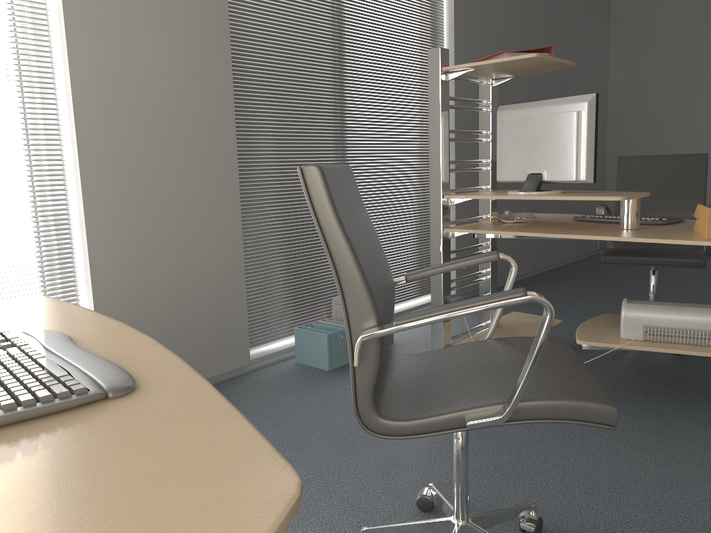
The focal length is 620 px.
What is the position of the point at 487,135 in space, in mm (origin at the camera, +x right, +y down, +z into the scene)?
(694, -690, 3247)

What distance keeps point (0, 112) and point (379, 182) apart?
7.47ft

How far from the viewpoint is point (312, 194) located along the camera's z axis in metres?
1.27

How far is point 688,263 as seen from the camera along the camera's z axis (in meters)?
3.07

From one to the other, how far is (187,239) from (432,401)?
1828 mm

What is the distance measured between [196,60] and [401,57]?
1.68 m

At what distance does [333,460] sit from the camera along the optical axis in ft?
7.25

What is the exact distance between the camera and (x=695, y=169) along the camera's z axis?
350 cm

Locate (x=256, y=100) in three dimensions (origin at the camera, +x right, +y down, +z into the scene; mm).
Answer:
(-516, -868, 3214)

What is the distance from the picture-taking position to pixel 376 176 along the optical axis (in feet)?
13.1

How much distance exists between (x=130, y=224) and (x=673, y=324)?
2.30 metres

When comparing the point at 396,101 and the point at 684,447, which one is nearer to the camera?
the point at 684,447

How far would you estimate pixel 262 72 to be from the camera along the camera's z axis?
323cm

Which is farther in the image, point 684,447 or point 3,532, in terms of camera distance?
point 684,447

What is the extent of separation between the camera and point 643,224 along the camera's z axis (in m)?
2.82

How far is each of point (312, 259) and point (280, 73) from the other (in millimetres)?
1059

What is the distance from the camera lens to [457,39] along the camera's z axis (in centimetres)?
445

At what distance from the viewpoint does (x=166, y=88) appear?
2.75 metres

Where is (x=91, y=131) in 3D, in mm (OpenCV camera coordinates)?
(-1076, -550, 2509)

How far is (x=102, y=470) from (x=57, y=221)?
220 cm

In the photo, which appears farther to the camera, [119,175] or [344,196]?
[119,175]

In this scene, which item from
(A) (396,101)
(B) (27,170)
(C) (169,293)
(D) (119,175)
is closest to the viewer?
(B) (27,170)

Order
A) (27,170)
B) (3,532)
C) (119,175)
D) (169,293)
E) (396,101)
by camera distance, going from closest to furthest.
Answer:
(3,532)
(27,170)
(119,175)
(169,293)
(396,101)
